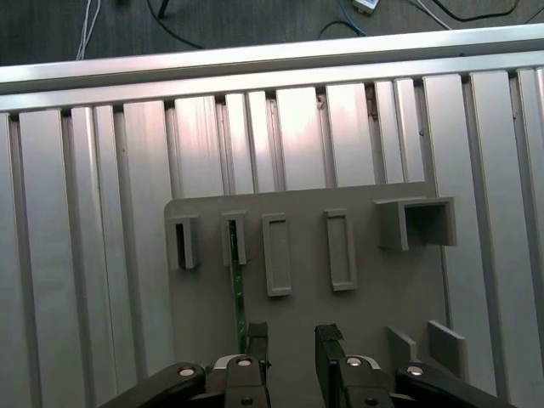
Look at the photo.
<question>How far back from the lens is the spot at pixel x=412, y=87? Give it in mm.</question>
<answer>268 millimeters.</answer>
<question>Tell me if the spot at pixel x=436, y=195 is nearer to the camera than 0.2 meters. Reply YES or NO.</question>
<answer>NO.</answer>
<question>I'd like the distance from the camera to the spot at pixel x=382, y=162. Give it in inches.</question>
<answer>10.5 inches.</answer>
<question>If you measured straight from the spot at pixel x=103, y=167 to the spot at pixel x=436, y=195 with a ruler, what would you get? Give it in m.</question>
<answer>0.262 meters.</answer>
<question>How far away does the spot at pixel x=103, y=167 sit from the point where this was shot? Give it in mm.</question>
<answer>259 millimeters.</answer>
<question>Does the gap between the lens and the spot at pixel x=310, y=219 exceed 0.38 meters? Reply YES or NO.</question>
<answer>NO.</answer>
